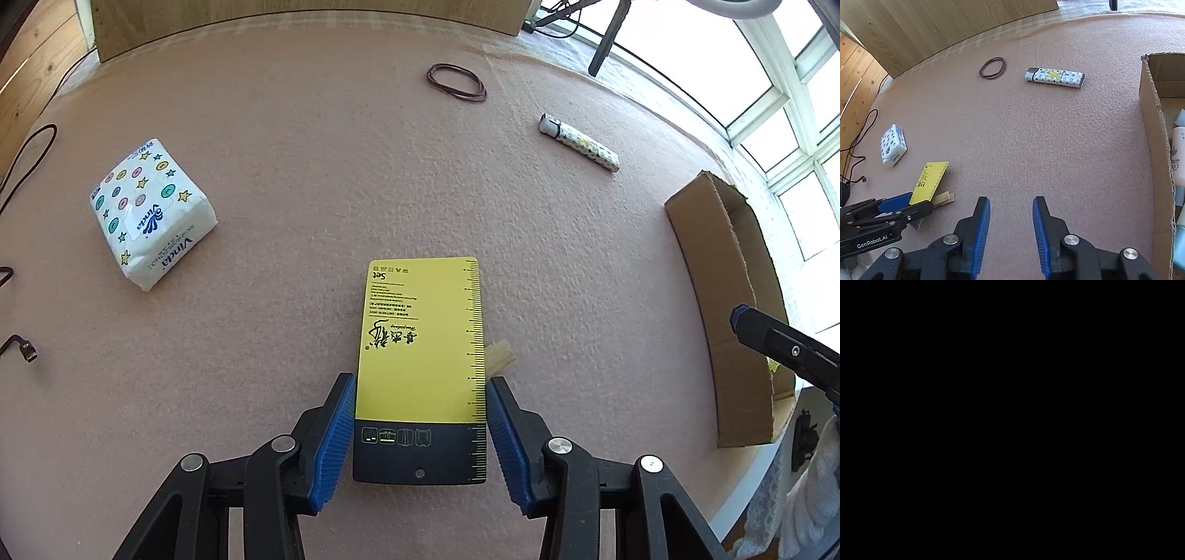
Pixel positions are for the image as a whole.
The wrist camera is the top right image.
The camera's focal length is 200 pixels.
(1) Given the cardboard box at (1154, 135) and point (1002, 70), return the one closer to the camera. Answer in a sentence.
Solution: Checking the cardboard box at (1154, 135) against point (1002, 70), the one with less depth is the cardboard box at (1154, 135).
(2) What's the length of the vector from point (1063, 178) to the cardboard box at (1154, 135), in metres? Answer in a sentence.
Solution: Going straight from point (1063, 178) to the cardboard box at (1154, 135) covers 0.100 metres.
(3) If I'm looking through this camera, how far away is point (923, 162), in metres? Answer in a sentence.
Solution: Point (923, 162) is at a depth of 0.291 metres.
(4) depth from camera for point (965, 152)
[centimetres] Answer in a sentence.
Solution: The camera is separated from point (965, 152) by 26.0 centimetres.
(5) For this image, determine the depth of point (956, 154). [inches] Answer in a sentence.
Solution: The camera is separated from point (956, 154) by 10.5 inches.
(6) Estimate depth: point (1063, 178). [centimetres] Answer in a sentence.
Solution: In this image, the depth of point (1063, 178) is roughly 19.1 centimetres.
